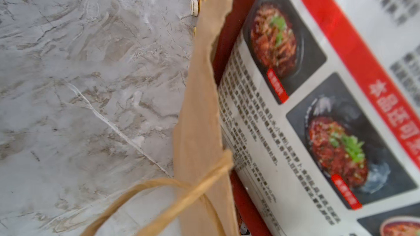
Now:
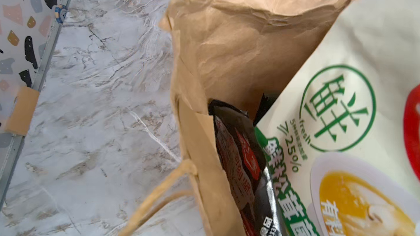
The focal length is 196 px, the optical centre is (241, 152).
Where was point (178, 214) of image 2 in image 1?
[131, 201]
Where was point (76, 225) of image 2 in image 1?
[1, 219]
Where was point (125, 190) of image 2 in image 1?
[65, 176]
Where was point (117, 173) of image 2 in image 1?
[54, 157]
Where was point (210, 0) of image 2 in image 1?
out of view
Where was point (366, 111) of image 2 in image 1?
moved
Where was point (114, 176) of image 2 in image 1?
[49, 161]
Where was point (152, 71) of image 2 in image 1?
[95, 36]
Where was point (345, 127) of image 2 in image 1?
moved
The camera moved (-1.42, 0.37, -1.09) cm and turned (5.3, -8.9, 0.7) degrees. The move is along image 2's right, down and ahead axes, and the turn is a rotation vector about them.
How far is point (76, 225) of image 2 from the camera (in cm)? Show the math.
Match in image 1: (1, 219)
Lens distortion: small, but non-square pixels can throw off triangulation
Estimated depth ≈ 29.3 cm
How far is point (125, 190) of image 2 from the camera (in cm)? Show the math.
Match in image 1: (65, 176)
Lens distortion: small
With the camera's turn undone = (65, 176) rotated by (-5.3, 8.9, -0.7) degrees = (112, 193)
Shift in x = 112 - 125 = -13 px
Pixels from centre = 112 - 241 = -129 px
Depth = (focal length · move right - pixels from centre · move ahead) / shift = (196 · (-1.42) - (-129) · (-1.09)) / (-13) = (-278.32 - 140.61) / (-13) = -418.93 / (-13) = 32.2 cm
